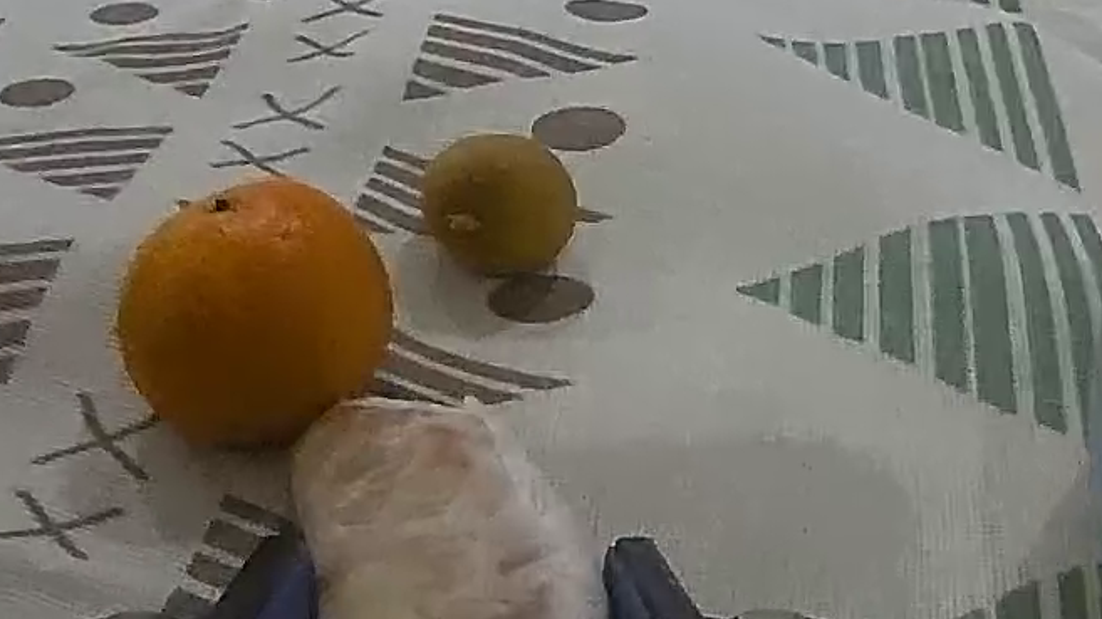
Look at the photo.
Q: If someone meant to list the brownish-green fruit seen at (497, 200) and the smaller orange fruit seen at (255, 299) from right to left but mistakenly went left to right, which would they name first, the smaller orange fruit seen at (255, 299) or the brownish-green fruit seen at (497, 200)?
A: the smaller orange fruit
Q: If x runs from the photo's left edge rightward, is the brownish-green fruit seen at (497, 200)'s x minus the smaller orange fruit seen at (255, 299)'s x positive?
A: yes
